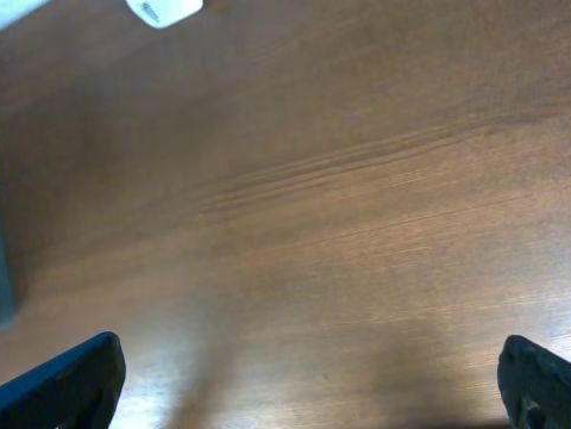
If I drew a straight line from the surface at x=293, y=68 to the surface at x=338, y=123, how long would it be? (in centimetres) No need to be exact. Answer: 10 cm
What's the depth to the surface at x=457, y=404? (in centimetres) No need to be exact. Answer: 41 cm
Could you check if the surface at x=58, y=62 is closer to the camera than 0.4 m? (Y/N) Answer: N
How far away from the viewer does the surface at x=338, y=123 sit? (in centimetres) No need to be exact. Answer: 47 cm
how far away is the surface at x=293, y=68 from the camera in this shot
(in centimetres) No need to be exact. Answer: 49 cm
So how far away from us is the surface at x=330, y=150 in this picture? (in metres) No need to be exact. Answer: 0.47 m
